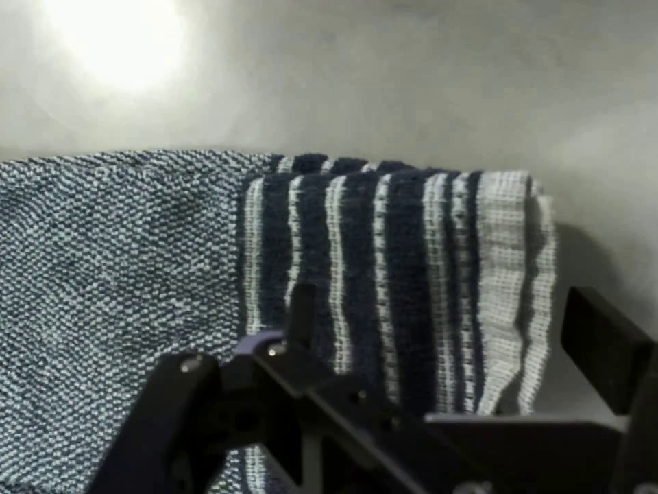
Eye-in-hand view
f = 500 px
Input: Estimate depth: the surface at (515,197).
A: 260mm
B: 85mm
C: 148mm
Output: C: 148mm
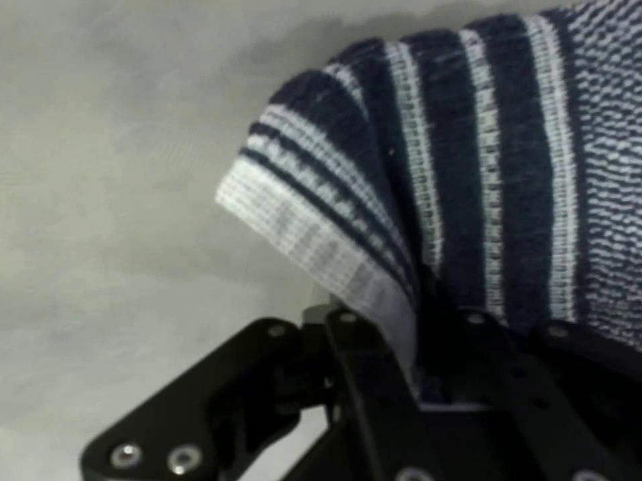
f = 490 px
Input: Estimate depth: the surface at (39,25).
A: 142mm
B: 555mm
C: 1094mm
D: 281mm
Output: A: 142mm
